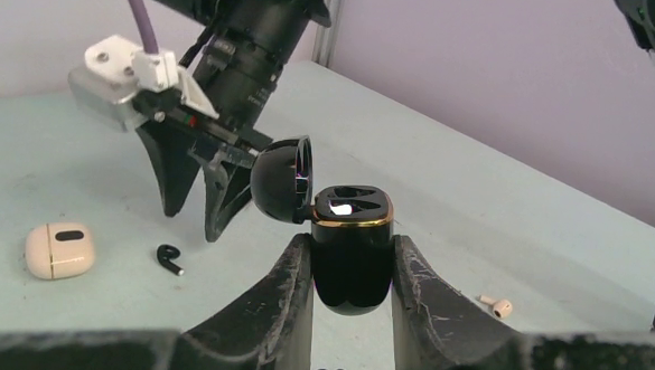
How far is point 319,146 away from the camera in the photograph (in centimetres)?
64.4

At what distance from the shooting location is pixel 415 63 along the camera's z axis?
86.4 centimetres

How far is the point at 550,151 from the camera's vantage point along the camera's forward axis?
750mm

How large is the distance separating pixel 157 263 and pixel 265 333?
1.170ft

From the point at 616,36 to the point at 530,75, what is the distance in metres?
0.132

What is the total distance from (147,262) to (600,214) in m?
0.577

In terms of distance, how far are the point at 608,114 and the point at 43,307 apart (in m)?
0.724

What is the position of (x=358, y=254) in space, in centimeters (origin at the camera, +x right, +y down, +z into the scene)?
(0.8, 1.8, 12.3)

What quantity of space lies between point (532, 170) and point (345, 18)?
1.528ft

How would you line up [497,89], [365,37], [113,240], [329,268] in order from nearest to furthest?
[329,268] → [113,240] → [497,89] → [365,37]

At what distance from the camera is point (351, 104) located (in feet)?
2.626

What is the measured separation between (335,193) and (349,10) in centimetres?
85.9

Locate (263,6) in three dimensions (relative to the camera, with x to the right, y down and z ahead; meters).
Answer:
(-0.044, -0.126, 0.343)

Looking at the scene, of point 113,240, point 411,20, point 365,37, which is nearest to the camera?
point 113,240

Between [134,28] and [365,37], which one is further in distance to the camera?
[365,37]

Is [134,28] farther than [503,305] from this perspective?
Yes

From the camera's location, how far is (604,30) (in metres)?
0.654

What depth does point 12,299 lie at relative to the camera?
35.3 cm

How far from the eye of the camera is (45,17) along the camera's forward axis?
590 millimetres

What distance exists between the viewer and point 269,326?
8.2 cm

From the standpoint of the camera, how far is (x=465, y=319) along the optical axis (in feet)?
0.274

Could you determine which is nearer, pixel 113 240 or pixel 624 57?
pixel 113 240

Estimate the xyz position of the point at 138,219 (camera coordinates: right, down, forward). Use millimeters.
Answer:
(-171, 32, 451)
